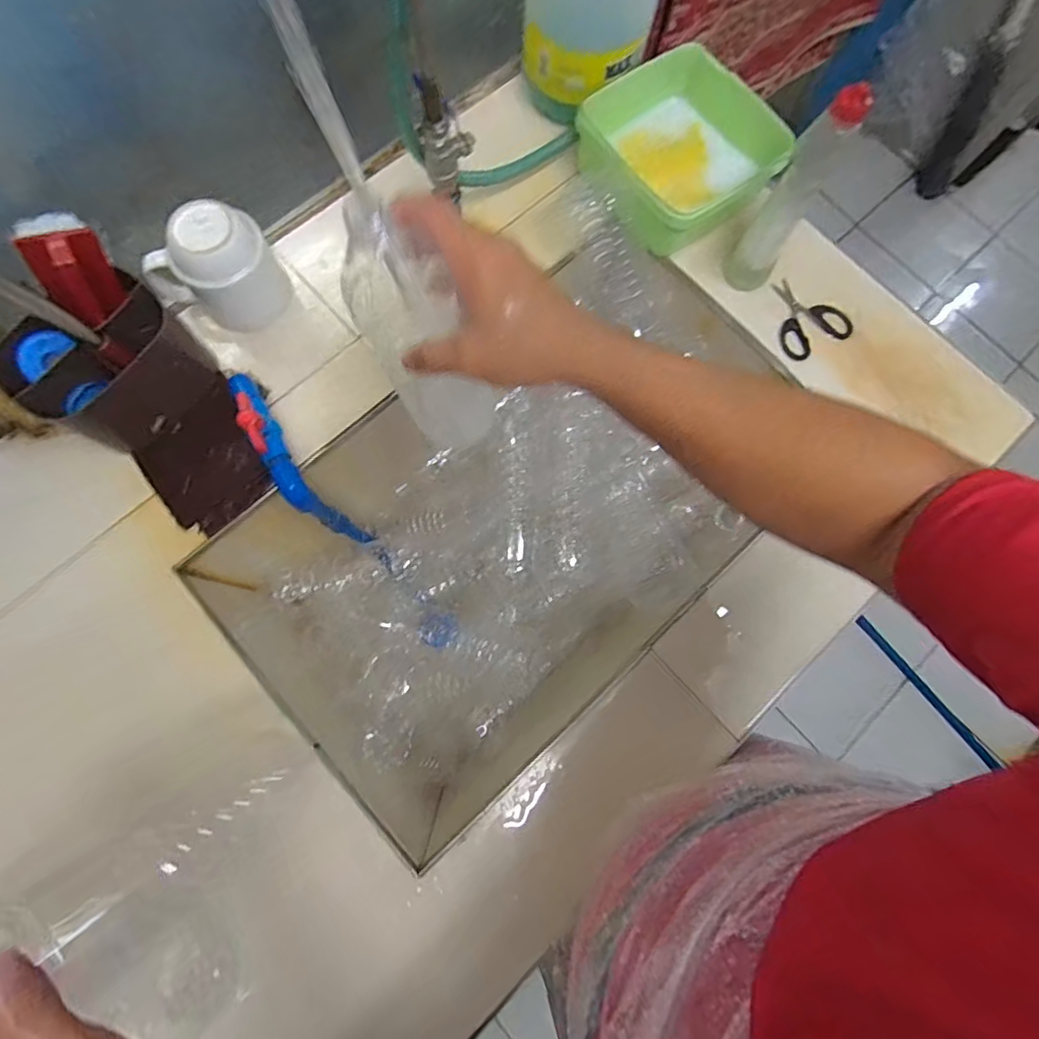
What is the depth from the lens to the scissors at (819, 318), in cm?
66.1
